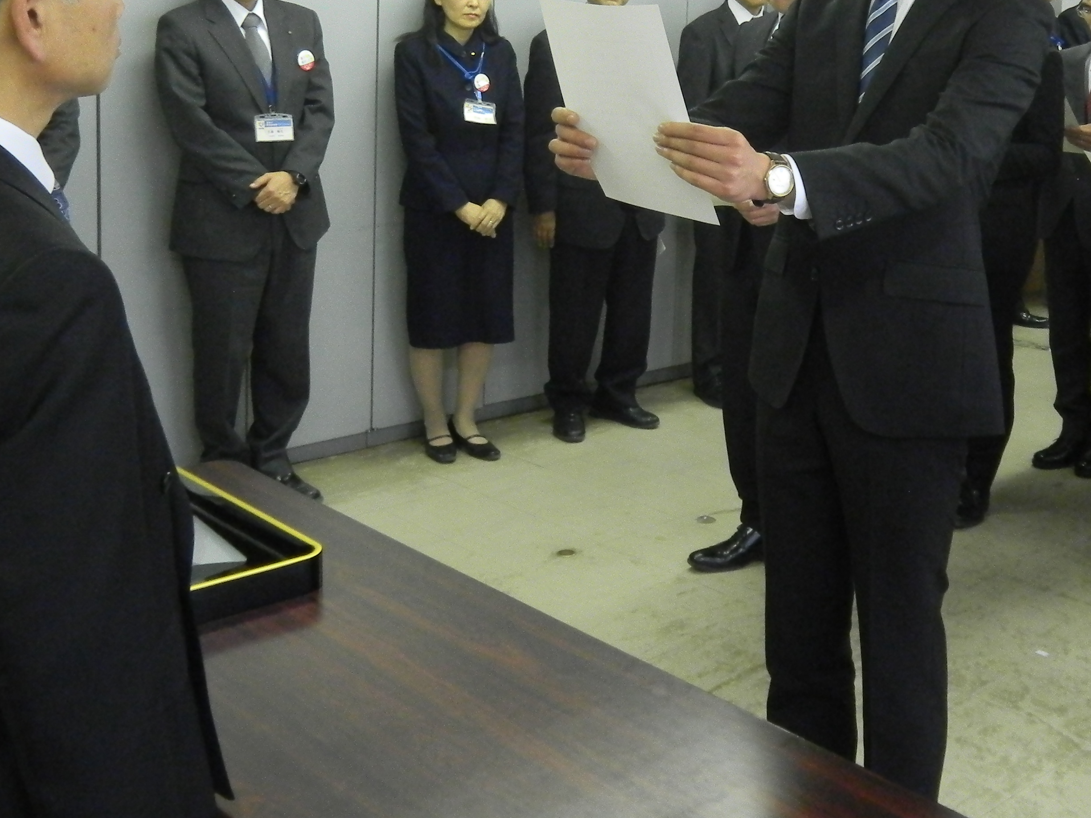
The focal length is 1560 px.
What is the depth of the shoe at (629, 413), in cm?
542.8
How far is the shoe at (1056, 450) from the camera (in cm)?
513.4
